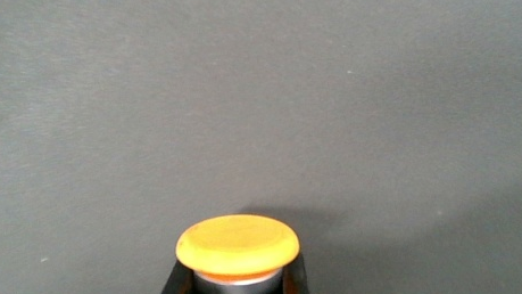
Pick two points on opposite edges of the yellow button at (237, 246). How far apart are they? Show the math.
Physical span ≈ 3.8 cm
Endpoints: (176, 246), (298, 246)
Span in the image = 298 − 176 = 122 px
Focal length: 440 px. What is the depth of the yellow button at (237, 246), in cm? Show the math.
Depth = focal length × physical span ÷ span in the image = 440 × 3.8 ÷ 122 = 13.7 cm
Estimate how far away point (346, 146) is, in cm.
16.3
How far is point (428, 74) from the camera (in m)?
0.16
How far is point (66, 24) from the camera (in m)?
0.16
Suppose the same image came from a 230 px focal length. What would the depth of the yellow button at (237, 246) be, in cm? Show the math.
Depth = focal length × physical span ÷ span in the image = 230 × 3.8 ÷ 122 = 7.2 cm
